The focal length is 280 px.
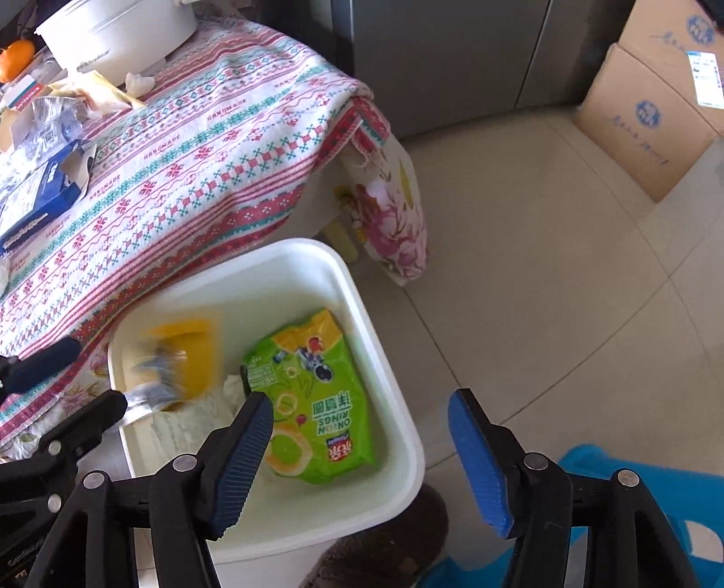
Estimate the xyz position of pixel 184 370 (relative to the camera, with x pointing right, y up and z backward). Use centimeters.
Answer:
(-13.6, -5.1, -21.9)

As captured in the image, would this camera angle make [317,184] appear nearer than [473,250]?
Yes

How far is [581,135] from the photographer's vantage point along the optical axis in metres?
0.67

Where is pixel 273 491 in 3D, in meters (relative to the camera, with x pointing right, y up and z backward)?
(-0.100, -0.215, -0.316)

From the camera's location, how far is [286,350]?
0.37 m

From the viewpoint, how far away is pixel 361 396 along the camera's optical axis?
0.34m

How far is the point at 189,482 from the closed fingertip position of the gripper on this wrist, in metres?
0.08

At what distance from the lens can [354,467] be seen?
30.3 centimetres

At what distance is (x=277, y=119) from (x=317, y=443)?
30.8 cm

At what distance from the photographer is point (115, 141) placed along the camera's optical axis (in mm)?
250

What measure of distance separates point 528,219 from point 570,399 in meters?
0.34

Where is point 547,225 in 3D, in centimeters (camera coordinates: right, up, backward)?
(36.2, 15.1, -54.7)

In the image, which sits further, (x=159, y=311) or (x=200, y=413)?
(x=200, y=413)

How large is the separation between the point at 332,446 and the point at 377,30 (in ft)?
1.75

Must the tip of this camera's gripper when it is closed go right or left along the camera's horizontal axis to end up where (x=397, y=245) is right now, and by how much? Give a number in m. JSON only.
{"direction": "right", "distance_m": 0.040}

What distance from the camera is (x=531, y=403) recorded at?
433 millimetres

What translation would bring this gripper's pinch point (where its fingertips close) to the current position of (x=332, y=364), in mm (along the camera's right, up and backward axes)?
(-33, -31, -222)

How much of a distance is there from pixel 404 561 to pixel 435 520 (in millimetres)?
68

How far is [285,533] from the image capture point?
18.6 centimetres

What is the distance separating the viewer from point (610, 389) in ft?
1.45

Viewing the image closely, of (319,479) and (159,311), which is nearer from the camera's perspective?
(159,311)

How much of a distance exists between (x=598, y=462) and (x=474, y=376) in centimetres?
24.7

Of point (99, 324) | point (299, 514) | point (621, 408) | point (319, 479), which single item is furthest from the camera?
point (621, 408)

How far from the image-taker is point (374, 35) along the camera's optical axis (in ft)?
1.12

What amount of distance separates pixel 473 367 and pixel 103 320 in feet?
1.49

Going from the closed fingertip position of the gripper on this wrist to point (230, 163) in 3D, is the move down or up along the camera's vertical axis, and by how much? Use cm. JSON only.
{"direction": "up", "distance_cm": 13.7}

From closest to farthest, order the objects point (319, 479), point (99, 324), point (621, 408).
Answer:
point (99, 324), point (319, 479), point (621, 408)
